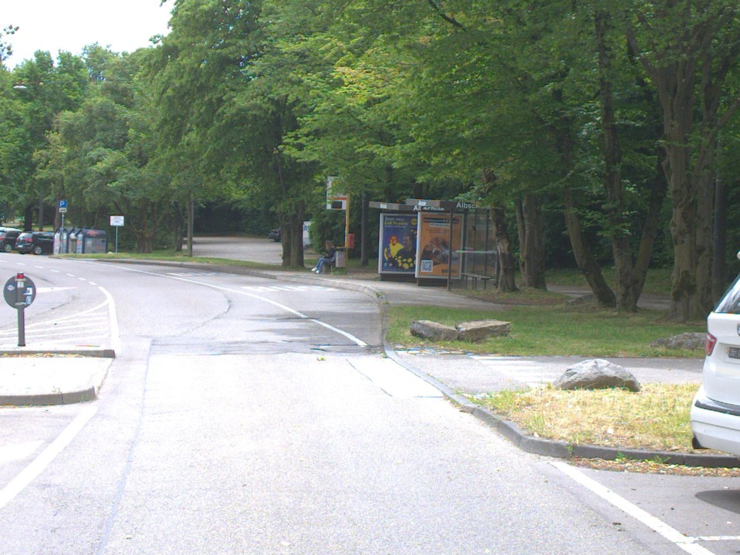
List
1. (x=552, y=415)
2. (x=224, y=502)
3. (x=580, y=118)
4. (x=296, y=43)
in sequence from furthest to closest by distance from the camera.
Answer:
(x=296, y=43), (x=580, y=118), (x=552, y=415), (x=224, y=502)

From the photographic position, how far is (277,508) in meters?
10.3

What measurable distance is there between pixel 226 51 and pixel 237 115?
5.08 m

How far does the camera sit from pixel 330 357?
22792 mm

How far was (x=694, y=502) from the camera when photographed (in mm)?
11139

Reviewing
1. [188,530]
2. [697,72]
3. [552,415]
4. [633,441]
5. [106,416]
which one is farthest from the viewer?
[697,72]

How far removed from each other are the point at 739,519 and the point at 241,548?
10.1 feet

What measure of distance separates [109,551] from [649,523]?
10.0ft

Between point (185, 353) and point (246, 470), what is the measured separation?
11.5 meters

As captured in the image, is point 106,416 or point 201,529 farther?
point 106,416

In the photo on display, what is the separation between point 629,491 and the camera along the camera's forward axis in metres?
11.4

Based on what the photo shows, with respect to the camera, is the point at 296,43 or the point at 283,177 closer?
the point at 296,43

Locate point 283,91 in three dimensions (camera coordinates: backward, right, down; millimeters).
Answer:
(-68476, -3235, -6933)

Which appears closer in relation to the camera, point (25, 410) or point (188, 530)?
point (188, 530)

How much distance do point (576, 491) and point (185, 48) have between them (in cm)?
6558

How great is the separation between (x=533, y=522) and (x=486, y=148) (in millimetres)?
25860

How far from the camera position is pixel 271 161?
78.0 m

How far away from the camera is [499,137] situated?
36.1 meters

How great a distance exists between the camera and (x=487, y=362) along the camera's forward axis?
21.4 m

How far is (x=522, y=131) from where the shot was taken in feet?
118

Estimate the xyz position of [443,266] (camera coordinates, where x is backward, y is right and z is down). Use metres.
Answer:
(-51.95, 2.11, -0.30)

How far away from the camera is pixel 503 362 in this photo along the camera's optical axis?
21.6 m

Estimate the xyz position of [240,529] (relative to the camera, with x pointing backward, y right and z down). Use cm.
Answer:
(-962, -69, 132)
